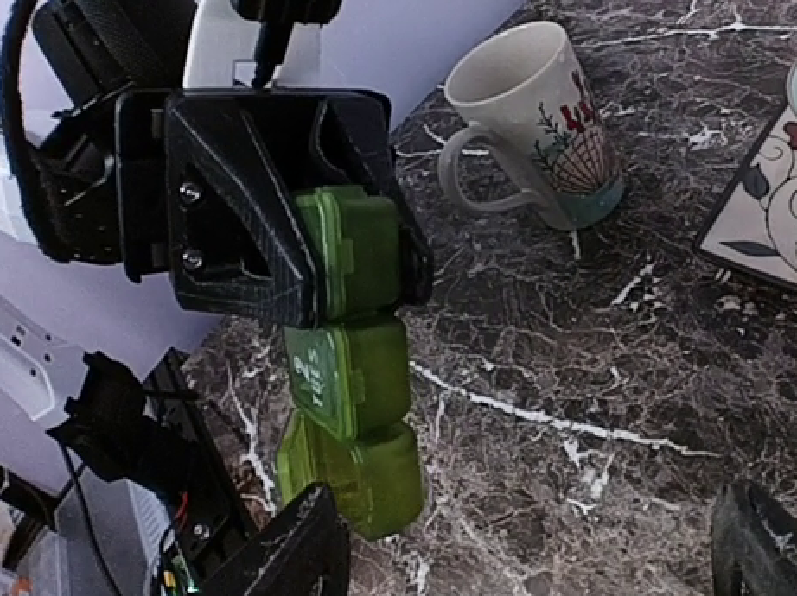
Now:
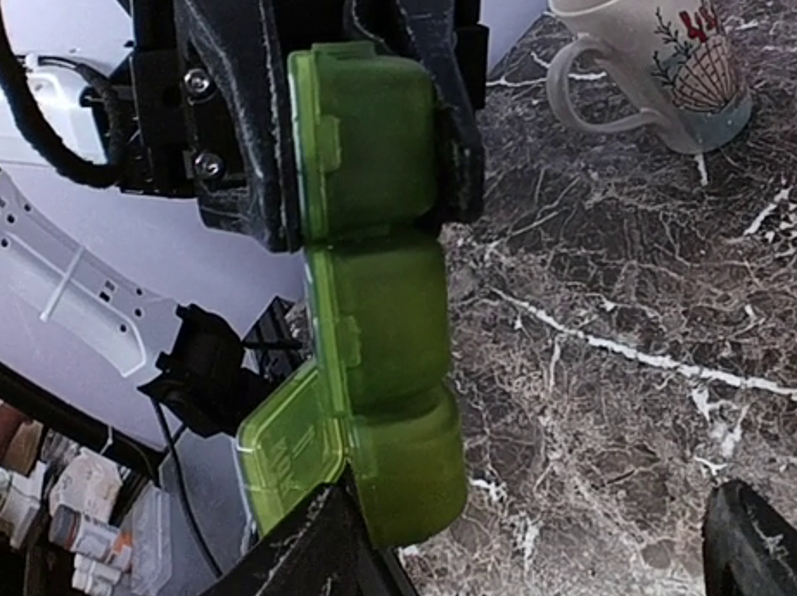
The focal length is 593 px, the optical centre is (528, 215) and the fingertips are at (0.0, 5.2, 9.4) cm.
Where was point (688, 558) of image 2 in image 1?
[566, 587]
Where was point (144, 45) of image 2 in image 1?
[129, 154]
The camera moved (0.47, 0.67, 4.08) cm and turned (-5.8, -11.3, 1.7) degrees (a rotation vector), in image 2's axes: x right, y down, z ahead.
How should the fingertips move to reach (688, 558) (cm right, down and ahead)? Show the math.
Match in image 1: (566, 587)
Lens distortion: too large to triangulate
Estimated depth: about 24.1 cm
Right of the camera: about 7.6 cm
Down from the camera: about 16.2 cm
Offset = (right, down, depth) - fingertips = (7.6, 16.2, 24.1) - (0.0, 5.2, 9.4) = (7.6, 11.0, 14.7) cm
Would closing now pinch that exact spot? no
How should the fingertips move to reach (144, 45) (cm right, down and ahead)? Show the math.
Match in image 1: (129, 154)
Lens distortion: too large to triangulate
Estimated depth: about 13.2 cm
Right of the camera: about -10.3 cm
Down from the camera: about -4.6 cm
Offset = (right, down, depth) - fingertips = (-10.3, -4.6, 13.2) - (0.0, 5.2, 9.4) = (-10.3, -9.8, 3.8) cm
Would closing now pinch that exact spot? no
